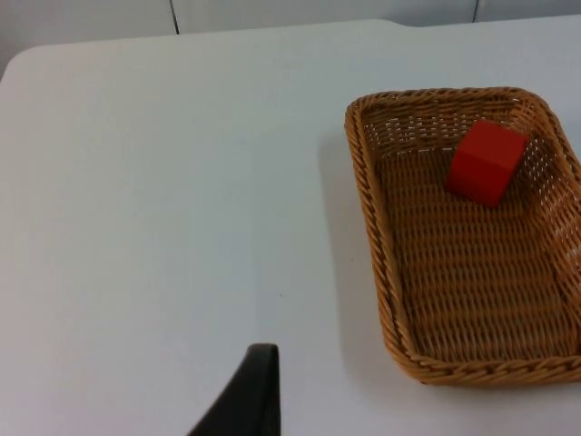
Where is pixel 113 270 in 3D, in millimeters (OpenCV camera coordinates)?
(-156, 37, 486)

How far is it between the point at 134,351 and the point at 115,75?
37.9 centimetres

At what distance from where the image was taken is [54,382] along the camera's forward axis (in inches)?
16.53

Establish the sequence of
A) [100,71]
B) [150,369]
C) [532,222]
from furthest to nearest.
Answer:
1. [100,71]
2. [532,222]
3. [150,369]

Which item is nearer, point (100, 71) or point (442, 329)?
point (442, 329)

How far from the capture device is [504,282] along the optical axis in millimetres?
451

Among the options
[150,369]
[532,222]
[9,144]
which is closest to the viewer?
[150,369]

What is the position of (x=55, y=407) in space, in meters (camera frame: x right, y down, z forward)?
(-0.172, 0.130, 0.407)

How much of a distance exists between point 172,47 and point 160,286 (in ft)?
1.21

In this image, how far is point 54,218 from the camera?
0.53 metres

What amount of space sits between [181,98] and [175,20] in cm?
13.6

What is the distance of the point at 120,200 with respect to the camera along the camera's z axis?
0.54m

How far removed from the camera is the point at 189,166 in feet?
1.86

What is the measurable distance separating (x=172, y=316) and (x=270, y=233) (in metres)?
0.12

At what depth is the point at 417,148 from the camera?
553 mm

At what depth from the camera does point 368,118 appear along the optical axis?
1.732 ft

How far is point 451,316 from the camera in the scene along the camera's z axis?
17.04 inches

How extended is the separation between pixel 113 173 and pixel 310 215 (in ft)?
0.68

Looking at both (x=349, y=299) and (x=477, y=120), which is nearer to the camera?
(x=349, y=299)

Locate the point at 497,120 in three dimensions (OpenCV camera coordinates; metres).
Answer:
(0.196, -0.104, 0.542)

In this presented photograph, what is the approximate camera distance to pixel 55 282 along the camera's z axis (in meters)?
0.48

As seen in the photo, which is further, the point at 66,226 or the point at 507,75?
the point at 507,75

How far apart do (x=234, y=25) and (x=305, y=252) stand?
378mm
